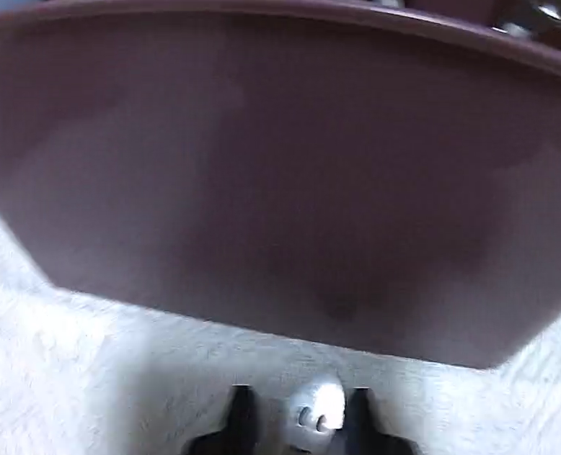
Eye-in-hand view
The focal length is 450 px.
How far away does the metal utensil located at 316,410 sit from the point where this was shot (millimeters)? That's 116mm.
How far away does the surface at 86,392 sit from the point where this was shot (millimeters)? That's 118mm.
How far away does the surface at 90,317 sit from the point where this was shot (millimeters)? That's 134mm.
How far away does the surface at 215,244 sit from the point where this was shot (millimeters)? That's 100mm.
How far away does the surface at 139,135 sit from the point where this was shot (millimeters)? That's 77mm.
